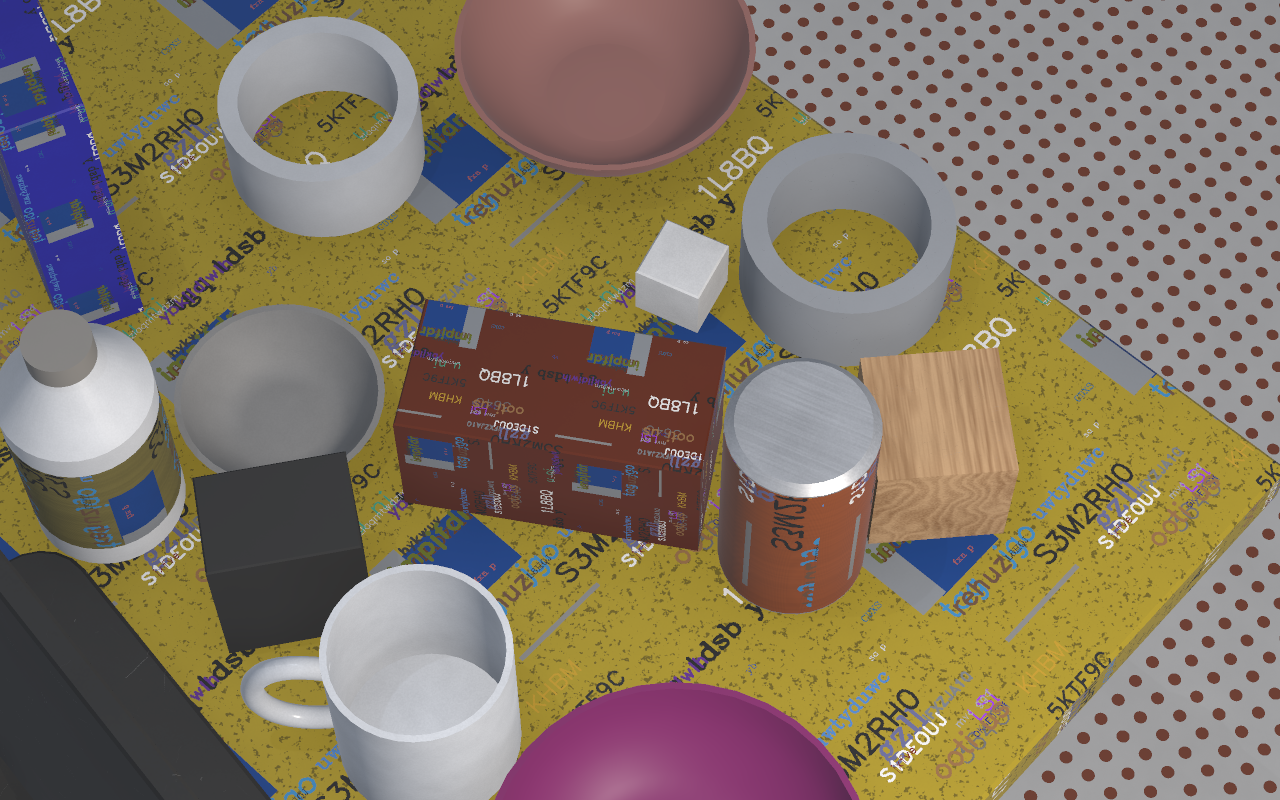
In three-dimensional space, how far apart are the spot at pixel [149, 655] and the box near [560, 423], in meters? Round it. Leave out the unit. 0.2
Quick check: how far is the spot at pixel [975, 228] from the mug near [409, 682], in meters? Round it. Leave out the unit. 1.3
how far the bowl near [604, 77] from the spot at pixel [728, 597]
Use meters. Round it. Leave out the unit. 0.3
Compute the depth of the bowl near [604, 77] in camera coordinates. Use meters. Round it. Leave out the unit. 1.4
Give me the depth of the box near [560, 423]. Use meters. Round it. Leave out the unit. 1.3
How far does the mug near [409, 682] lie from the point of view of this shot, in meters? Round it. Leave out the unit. 1.3
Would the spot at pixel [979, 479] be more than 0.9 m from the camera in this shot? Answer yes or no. Yes
